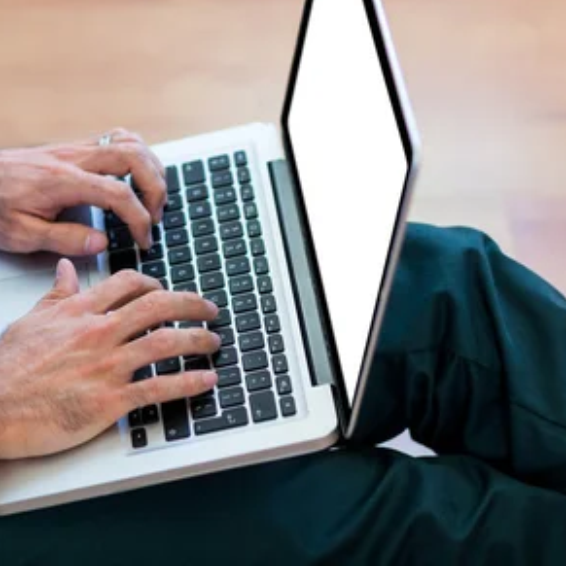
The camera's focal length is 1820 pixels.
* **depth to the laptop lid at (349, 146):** 112.7 cm.
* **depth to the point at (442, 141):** 166.3 cm.
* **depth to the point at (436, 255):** 121.4 cm.
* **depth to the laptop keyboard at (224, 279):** 121.9 cm.
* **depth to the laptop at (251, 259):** 122.5 cm.
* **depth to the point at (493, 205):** 162.7 cm.
